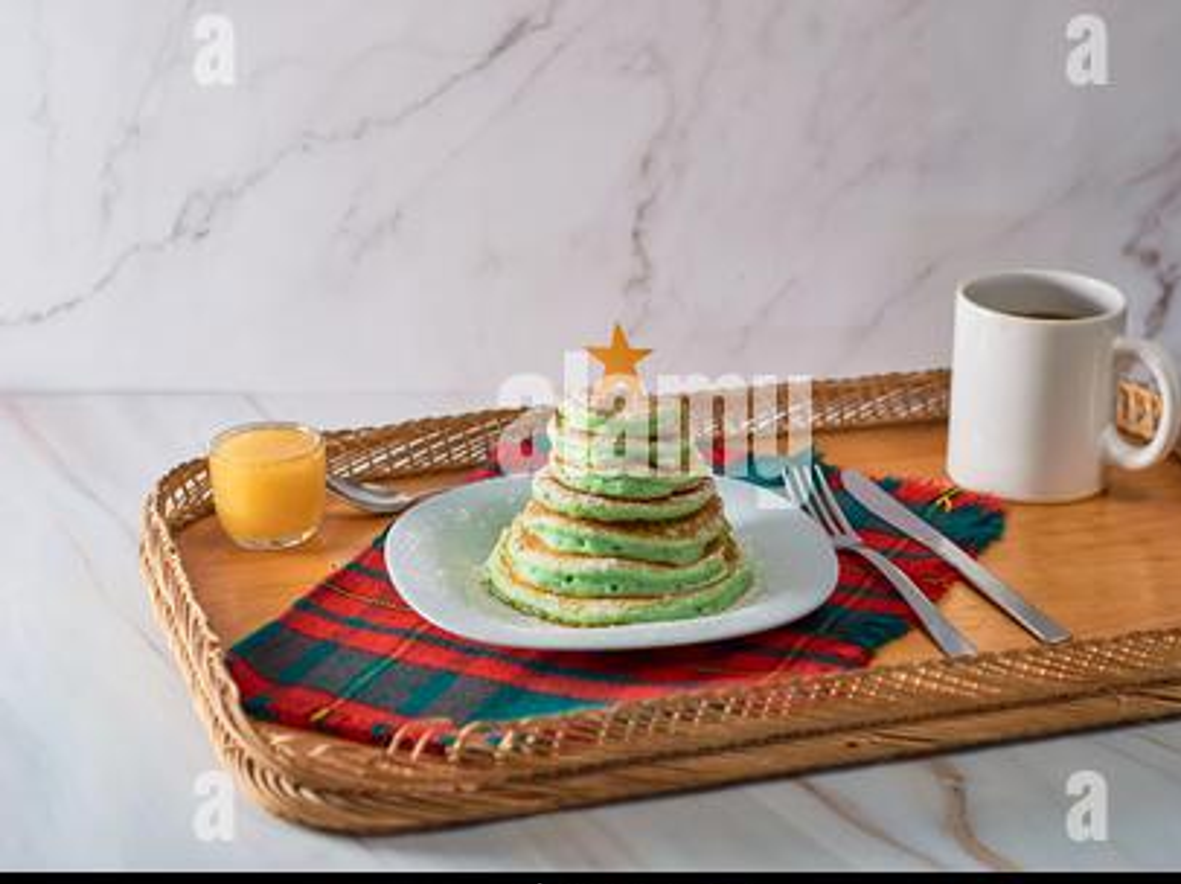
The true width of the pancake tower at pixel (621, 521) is 0.1 meters.
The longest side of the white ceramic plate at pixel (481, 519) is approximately 0.2 meters.
